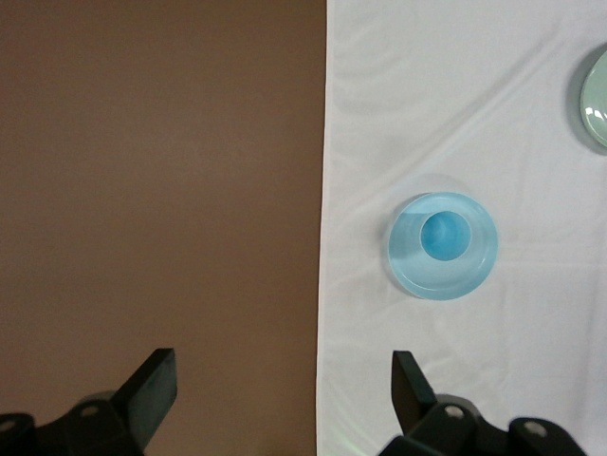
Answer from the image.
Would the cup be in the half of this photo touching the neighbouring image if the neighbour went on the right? yes
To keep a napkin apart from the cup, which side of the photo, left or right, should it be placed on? left
